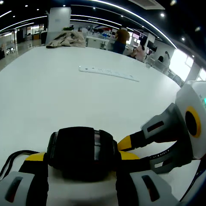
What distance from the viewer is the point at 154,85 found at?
0.507 m

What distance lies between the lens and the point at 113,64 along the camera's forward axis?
51.5 cm

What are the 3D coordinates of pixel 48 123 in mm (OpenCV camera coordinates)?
(-108, 41, 154)

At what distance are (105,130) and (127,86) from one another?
0.746ft

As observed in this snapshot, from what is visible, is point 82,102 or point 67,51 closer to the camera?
point 82,102

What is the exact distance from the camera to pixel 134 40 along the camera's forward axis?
2.909 m

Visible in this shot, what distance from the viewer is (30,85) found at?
0.210 metres

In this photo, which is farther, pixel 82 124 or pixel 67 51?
pixel 67 51

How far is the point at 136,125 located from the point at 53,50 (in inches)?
27.25

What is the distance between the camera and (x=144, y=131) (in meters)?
0.122

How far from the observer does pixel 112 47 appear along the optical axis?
9.163ft

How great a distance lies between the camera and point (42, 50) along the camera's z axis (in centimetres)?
50.6

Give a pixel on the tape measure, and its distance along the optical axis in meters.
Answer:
[81,144], 0.070 meters

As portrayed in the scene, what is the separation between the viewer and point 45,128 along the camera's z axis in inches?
5.67

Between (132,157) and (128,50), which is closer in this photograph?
(132,157)

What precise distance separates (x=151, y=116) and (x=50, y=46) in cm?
84.6

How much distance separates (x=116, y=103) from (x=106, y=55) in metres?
0.549

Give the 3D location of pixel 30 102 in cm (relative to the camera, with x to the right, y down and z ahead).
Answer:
(-17.5, -0.4, 17.1)
